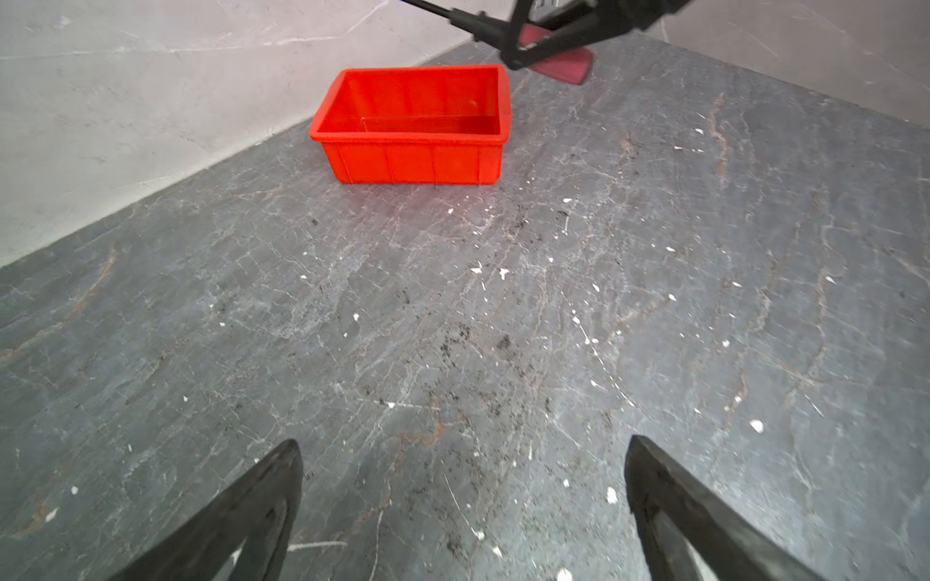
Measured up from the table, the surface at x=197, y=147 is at 1.7 cm.
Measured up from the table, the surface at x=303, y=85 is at 3.0 cm.
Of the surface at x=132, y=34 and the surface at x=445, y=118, the surface at x=132, y=34 is higher.
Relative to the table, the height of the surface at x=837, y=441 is 0.0 cm.
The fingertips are 13.8 cm off the table.
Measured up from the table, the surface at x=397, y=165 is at 3.5 cm.
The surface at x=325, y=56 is 4.9 cm above the table.
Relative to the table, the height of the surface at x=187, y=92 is 6.9 cm.
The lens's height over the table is 24.4 cm.
